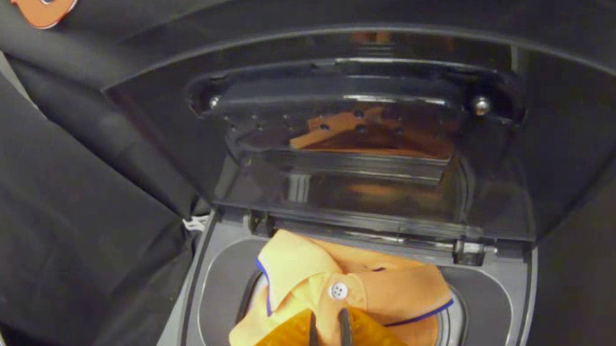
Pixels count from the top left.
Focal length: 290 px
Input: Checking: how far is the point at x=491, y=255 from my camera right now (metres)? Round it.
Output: Its depth is about 0.23 metres.
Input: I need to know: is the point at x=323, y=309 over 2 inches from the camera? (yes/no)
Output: yes
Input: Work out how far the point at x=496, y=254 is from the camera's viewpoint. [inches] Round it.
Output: Depth: 9 inches.
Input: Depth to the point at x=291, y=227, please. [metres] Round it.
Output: About 0.31 metres from the camera.
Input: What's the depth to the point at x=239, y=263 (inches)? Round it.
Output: Depth: 14 inches.
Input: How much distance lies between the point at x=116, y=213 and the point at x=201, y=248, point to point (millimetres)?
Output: Just about 675 millimetres.
